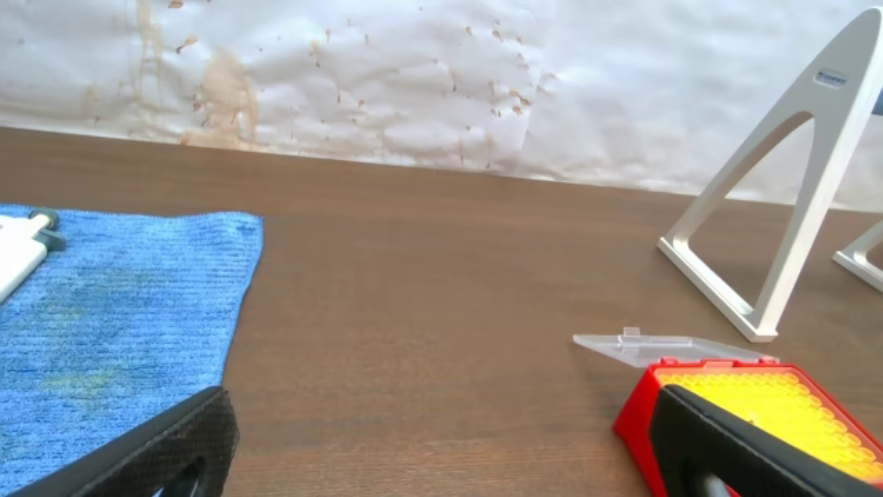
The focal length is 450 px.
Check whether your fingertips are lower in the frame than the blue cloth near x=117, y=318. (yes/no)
Yes.
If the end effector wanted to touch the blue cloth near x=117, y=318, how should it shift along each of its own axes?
Left by 23.2 centimeters, down by 10.7 centimeters and forward by 17.2 centimeters.
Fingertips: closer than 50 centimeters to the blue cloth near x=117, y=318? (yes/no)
Yes.
